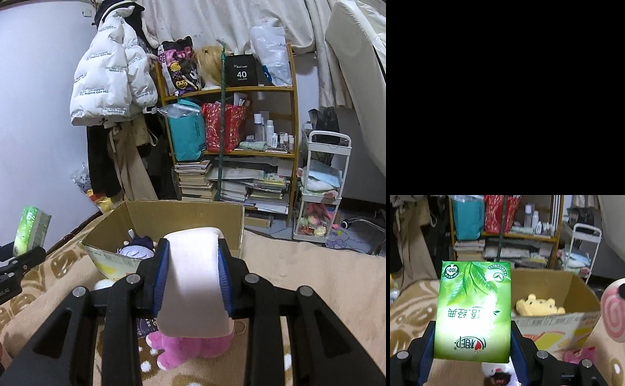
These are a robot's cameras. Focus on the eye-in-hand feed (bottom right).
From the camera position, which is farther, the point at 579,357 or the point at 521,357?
the point at 579,357

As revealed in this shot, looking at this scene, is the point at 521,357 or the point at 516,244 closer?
the point at 521,357

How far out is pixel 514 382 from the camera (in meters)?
0.237

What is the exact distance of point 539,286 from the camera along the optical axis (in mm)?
375

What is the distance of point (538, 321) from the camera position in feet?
0.771

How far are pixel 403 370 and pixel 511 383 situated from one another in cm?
22.3

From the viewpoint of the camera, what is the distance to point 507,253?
102.9 centimetres

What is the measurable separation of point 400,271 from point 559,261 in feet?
3.395

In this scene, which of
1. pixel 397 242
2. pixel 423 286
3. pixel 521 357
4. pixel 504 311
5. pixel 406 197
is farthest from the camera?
pixel 397 242

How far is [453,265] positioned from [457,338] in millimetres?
53

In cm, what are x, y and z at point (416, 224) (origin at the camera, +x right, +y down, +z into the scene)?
(-53.4, -40.5, 77.2)

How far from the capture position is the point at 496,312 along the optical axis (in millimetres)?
102

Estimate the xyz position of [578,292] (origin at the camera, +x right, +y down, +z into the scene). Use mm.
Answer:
(172, 7, 352)

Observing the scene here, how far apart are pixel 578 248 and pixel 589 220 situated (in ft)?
1.111

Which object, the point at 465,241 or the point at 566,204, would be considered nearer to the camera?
the point at 465,241

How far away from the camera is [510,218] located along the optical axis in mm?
888

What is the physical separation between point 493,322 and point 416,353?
51mm

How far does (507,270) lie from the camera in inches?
4.39

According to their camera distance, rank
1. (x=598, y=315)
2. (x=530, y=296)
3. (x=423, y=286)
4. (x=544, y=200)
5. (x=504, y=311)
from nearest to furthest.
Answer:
(x=504, y=311) < (x=598, y=315) < (x=530, y=296) < (x=423, y=286) < (x=544, y=200)

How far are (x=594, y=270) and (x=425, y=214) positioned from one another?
1.490 meters

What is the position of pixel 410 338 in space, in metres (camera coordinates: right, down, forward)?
(-0.210, 0.111, 0.289)

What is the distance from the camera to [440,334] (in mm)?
93

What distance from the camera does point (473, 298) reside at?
103mm
